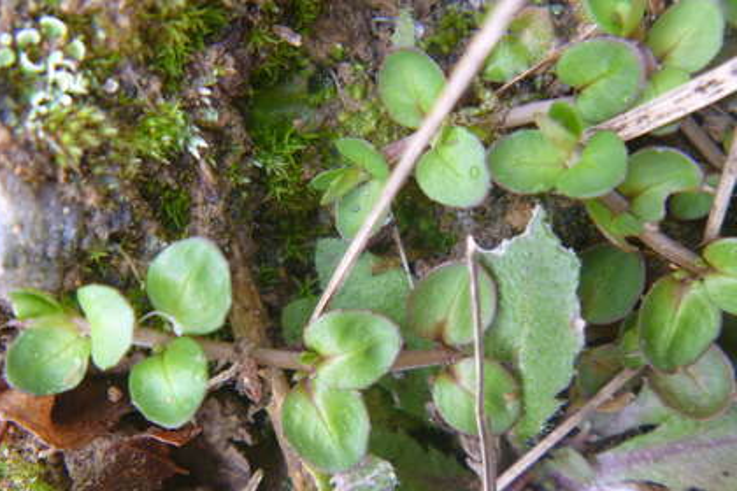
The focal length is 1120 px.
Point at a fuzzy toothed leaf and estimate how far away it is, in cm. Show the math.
Pixel: (536, 318)
Edge pixels: (536, 213), (539, 430)
Apparent size = sqrt((539 - 536)^2 + (430 - 213)^2) = 217 px
Physical size ≈ 1.8 cm
Distance = focal length * physical size / apparent size = 1120 * 1.8 / 217 = 9.3 cm
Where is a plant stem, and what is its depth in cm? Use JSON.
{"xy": [485, 439], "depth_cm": 9.1}
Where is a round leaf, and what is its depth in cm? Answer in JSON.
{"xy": [192, 284], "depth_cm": 8.3}
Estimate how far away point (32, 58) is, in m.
0.084
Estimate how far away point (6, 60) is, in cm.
8.3
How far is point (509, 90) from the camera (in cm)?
9.6
